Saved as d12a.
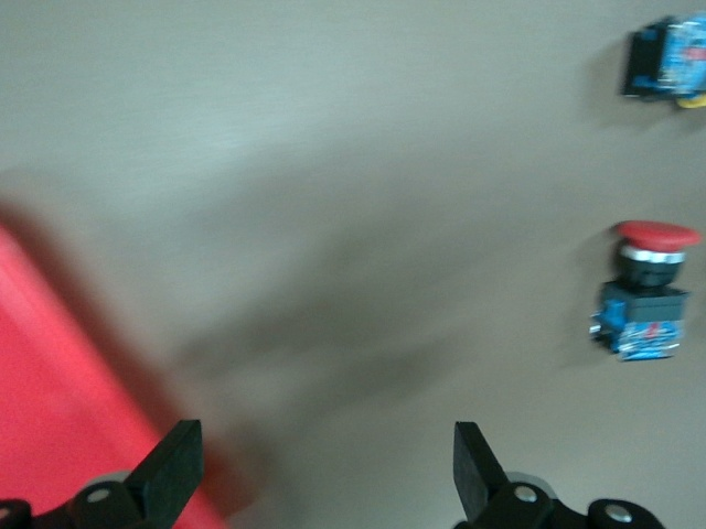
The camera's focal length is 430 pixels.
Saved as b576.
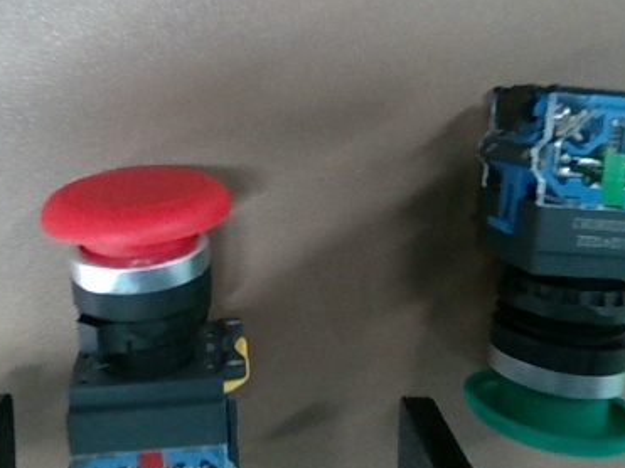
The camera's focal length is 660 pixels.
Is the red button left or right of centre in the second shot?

left

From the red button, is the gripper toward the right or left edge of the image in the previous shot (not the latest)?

left

